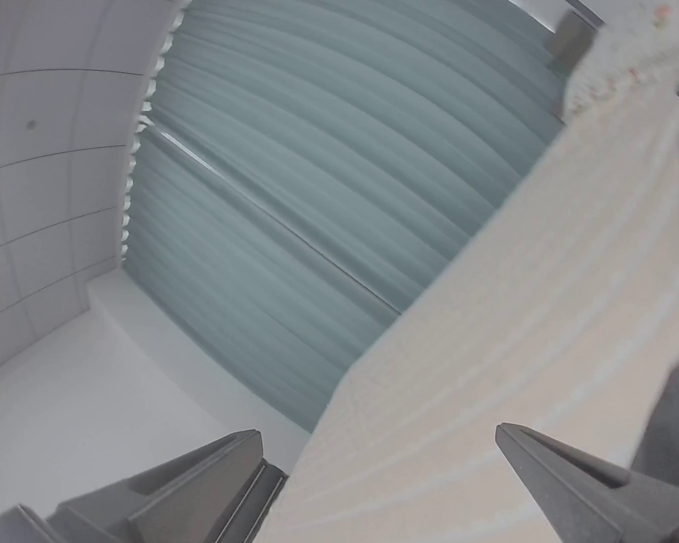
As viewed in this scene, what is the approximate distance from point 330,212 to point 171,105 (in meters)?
1.52

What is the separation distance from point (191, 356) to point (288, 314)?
4.141 feet

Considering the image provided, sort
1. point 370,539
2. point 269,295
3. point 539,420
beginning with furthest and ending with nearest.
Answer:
point 269,295, point 370,539, point 539,420

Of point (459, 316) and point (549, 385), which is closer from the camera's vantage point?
point (549, 385)

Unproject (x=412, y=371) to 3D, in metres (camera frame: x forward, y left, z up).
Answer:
(0.567, -0.171, -0.235)

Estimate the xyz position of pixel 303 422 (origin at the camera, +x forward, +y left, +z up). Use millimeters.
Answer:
(2209, 371, -1415)

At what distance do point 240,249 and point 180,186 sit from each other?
2.352 ft

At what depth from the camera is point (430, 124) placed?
3.697ft

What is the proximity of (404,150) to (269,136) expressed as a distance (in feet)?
2.56

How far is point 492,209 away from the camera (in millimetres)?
1137

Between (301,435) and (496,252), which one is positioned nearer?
(496,252)

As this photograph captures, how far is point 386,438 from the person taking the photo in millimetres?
432

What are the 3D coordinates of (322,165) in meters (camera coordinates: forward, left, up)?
(1.388, 0.102, 0.580)

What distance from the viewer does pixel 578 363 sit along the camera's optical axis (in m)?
0.18

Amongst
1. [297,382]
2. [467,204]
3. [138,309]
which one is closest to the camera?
[467,204]

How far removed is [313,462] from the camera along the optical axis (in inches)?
27.65

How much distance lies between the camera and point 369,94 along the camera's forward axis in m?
1.18

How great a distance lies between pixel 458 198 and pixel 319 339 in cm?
127.6

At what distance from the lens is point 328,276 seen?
160.3 centimetres

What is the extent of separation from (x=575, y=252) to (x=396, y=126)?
3.704ft

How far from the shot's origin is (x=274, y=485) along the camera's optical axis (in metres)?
1.73

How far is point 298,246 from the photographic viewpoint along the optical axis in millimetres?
1606

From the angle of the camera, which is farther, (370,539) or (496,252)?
(496,252)
